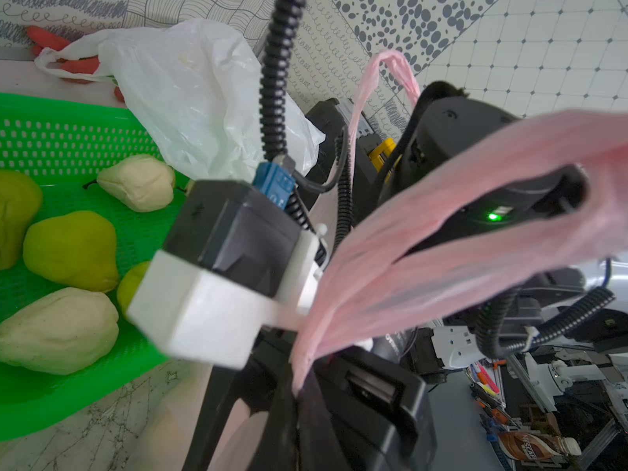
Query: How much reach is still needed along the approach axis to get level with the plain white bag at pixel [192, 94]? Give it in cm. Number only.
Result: 34.1
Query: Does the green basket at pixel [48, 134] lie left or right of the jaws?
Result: left
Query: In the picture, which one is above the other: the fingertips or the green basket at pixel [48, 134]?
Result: the green basket at pixel [48, 134]
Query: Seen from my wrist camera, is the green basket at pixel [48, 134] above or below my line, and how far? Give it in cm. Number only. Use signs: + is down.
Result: -4.6
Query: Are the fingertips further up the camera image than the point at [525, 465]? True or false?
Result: true
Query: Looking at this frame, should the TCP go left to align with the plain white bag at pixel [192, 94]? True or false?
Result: true
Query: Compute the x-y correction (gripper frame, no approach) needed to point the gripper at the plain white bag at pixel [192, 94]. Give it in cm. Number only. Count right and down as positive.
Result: [-14.5, -7.9]
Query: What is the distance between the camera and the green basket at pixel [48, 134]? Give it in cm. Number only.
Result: 27.6
